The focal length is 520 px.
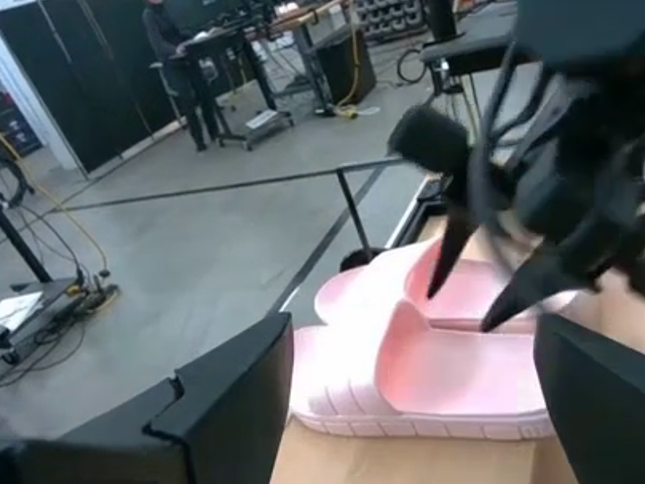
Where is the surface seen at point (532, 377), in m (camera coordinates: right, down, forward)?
(0.143, 0.092, 0.339)

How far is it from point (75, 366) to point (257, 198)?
154.1 cm

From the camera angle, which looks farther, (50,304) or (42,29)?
(42,29)

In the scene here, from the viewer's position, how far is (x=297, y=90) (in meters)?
4.952

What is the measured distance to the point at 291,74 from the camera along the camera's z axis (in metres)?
4.949

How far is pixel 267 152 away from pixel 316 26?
1.296 m

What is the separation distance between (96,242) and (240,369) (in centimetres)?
416.0

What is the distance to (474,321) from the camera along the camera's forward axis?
40.7cm

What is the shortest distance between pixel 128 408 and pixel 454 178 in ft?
0.823

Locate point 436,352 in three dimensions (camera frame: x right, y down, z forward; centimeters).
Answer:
(8.9, 8.6, 39.7)

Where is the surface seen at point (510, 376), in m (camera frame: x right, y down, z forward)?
(0.131, 0.093, 0.349)

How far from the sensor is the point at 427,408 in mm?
359

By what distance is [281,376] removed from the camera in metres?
0.096

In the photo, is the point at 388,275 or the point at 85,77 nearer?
the point at 388,275

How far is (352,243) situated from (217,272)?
0.774m

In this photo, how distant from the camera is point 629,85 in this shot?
233 millimetres

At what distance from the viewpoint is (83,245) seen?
3.810 meters

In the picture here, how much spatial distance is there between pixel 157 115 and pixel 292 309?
3962 millimetres

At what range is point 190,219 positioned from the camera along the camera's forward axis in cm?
366.8

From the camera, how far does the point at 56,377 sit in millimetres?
2525

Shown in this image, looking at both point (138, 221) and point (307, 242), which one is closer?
point (307, 242)

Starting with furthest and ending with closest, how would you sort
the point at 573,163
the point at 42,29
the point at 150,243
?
the point at 42,29 > the point at 150,243 > the point at 573,163

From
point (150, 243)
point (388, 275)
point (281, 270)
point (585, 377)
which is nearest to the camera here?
point (585, 377)
